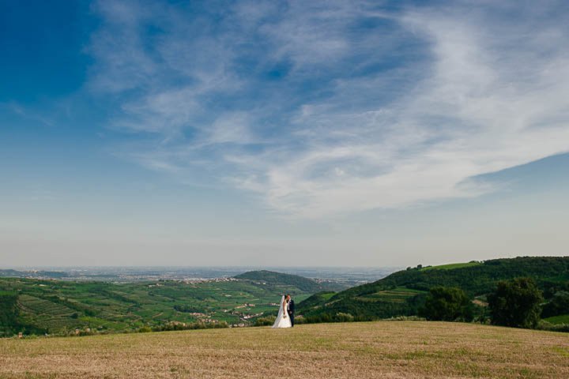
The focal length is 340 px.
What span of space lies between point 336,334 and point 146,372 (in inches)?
554

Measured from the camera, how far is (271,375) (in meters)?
11.5

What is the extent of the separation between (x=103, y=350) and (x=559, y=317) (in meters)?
62.1

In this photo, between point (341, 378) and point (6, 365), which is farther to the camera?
point (6, 365)

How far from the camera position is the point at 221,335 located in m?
23.6

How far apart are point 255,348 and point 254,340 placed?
3.19 metres

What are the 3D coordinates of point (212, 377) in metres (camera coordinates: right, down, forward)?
(-2.35, 6.09, 11.18)

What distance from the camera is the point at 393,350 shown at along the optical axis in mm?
16094

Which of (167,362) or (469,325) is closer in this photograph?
(167,362)

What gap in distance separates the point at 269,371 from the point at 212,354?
4.32 m

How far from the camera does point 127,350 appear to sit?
16.5 m

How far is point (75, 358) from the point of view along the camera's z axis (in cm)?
1459

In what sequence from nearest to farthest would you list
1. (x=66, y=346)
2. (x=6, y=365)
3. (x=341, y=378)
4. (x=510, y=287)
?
(x=341, y=378) < (x=6, y=365) < (x=66, y=346) < (x=510, y=287)

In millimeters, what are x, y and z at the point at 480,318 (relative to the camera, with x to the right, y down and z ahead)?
(27400, 18028, 48062)

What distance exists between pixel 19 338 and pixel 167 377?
775 inches

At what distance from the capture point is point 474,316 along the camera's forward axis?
5409 cm

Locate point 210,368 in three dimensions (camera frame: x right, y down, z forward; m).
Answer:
(-2.69, 6.53, 12.56)

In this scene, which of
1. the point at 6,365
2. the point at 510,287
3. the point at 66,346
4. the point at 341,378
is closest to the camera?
the point at 341,378

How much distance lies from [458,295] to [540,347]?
3800 centimetres

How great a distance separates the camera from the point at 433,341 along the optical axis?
19.3 m

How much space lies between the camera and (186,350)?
53.0ft

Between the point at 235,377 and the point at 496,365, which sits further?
the point at 496,365

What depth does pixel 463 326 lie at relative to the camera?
3219cm
